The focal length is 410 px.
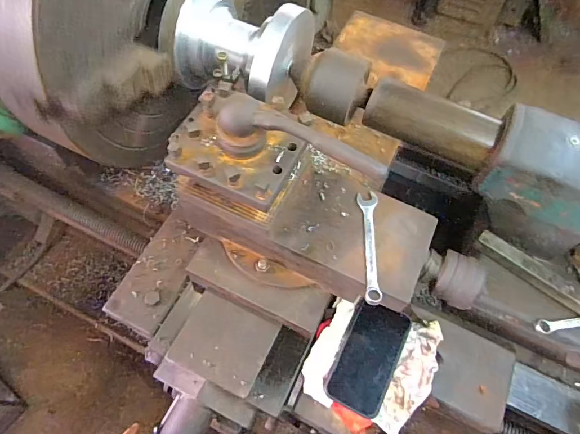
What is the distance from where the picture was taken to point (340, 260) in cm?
53.2

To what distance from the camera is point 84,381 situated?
134.0 centimetres

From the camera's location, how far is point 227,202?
531 millimetres

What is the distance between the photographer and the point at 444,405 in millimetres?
593

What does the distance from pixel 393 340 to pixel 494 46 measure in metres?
2.251

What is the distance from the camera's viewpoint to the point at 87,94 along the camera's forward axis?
532 mm

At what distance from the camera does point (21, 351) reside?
137.9 centimetres

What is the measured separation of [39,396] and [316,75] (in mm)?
1356

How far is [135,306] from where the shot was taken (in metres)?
0.634

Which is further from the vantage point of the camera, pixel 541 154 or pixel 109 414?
pixel 109 414

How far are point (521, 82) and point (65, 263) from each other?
240.8cm

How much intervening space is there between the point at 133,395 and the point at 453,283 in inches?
47.76

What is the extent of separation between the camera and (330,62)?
0.557 m

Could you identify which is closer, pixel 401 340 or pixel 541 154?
pixel 541 154

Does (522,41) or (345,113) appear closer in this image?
(345,113)

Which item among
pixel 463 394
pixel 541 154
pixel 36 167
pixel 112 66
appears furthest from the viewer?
pixel 36 167

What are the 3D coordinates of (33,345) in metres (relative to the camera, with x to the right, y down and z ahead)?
(-0.871, 0.437, 1.383)

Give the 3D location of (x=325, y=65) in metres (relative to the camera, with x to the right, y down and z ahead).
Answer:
(0.049, -0.208, 0.559)

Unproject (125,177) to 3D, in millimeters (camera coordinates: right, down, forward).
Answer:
(-363, -86, 897)

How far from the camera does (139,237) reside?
876 mm

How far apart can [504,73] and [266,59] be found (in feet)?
6.467

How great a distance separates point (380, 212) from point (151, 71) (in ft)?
1.228

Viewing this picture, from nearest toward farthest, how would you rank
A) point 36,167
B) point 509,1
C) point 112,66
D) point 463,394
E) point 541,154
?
1. point 541,154
2. point 112,66
3. point 463,394
4. point 36,167
5. point 509,1
